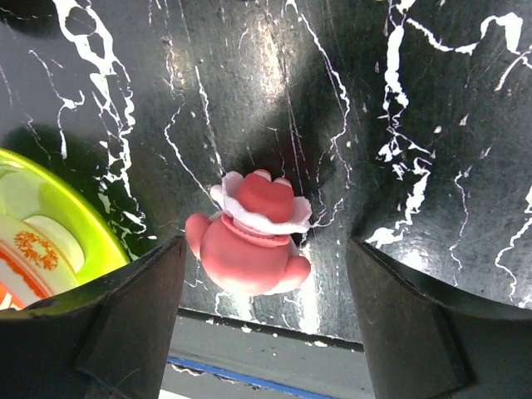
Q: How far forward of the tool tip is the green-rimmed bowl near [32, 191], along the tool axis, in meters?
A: Still 0.062 meters.
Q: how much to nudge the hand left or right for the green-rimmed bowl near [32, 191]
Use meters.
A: 0.154 meters left.
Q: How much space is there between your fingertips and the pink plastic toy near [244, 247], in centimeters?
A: Around 1.7 centimeters to the pink plastic toy near [244, 247].
